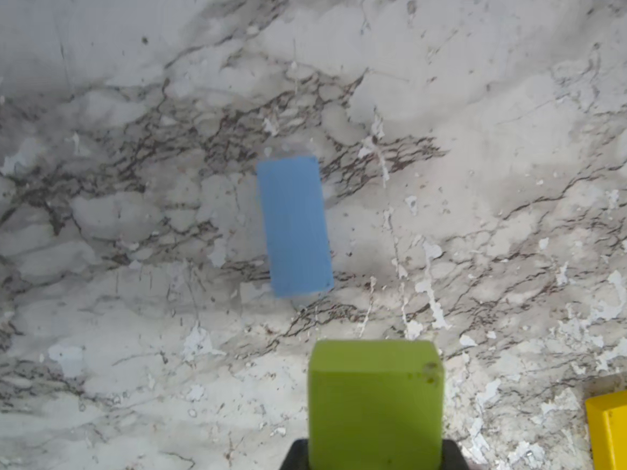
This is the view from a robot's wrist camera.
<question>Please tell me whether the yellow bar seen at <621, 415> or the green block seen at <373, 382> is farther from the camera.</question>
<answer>The yellow bar is the farther one.</answer>
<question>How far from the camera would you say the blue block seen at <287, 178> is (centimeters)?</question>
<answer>It's 17.0 cm away.</answer>
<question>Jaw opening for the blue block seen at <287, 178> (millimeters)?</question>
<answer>Close to 28 mm.</answer>
